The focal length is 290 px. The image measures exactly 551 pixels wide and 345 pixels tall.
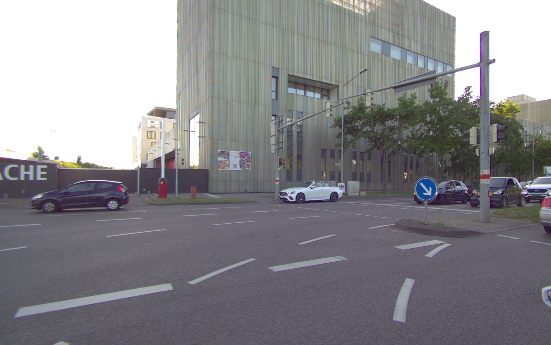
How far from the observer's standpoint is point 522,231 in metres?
7.89

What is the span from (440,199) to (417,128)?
66.5 ft

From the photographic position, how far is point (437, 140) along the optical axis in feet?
108

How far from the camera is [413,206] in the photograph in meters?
14.3

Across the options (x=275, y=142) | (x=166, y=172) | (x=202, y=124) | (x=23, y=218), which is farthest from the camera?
(x=202, y=124)

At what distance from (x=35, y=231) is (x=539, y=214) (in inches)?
511

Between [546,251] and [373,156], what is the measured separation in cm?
3265

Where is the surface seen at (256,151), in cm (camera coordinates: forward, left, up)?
(2909, 195, 205)

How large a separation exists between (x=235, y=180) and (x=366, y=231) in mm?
21416

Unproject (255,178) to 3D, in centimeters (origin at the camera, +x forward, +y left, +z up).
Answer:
(2895, 202, -55)

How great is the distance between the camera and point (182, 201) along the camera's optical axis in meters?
17.8

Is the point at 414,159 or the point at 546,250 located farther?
the point at 414,159

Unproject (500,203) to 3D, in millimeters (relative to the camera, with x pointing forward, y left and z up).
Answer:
(13962, -11098, -1469)

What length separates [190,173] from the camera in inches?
1033

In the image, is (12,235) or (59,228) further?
(59,228)

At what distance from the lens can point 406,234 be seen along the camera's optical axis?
24.0ft

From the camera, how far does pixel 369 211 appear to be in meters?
12.2

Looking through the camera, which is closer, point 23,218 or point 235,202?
point 23,218

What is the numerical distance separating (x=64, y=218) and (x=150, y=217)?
9.36 feet

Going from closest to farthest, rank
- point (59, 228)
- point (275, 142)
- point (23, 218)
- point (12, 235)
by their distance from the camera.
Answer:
point (12, 235)
point (59, 228)
point (23, 218)
point (275, 142)

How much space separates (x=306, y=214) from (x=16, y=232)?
8.69 meters

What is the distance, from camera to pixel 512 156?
36.5 metres

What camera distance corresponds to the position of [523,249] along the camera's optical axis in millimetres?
5931
